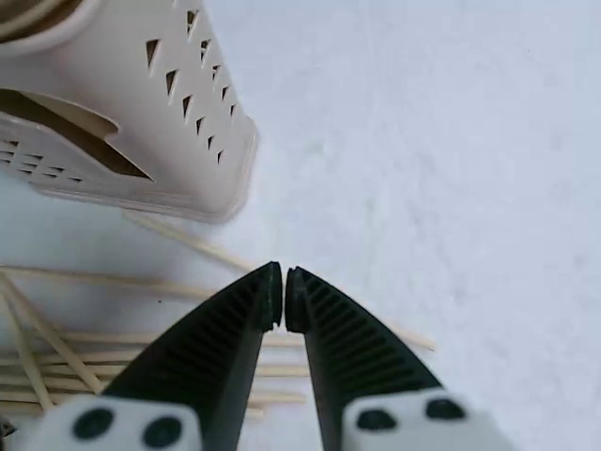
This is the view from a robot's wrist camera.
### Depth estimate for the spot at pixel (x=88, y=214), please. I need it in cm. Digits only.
27.6

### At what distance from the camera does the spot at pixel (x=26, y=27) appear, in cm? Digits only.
10.0

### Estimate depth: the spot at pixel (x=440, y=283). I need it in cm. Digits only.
24.4

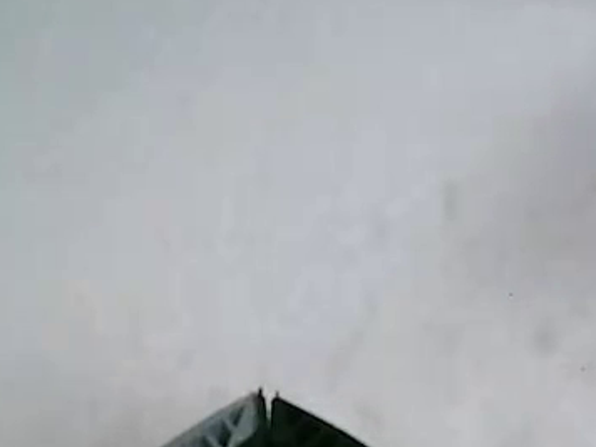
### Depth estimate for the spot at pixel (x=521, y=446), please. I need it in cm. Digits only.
18.8

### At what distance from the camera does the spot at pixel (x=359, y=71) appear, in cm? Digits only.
28.4

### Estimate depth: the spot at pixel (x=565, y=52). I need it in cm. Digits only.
26.2

